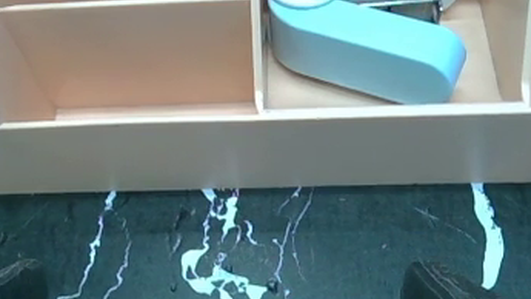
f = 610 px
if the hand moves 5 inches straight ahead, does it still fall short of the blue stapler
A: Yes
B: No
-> B
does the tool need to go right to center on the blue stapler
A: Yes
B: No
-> A
